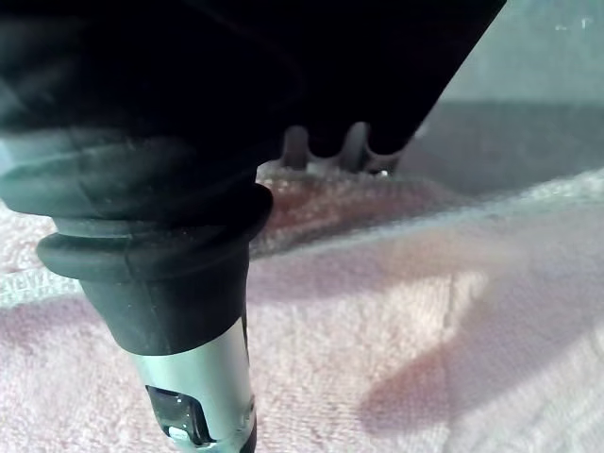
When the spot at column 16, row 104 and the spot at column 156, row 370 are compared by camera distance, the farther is the spot at column 156, row 370.
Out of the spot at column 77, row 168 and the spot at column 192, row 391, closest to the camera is the spot at column 77, row 168.
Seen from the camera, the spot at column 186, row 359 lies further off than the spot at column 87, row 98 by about 2.6 centimeters.
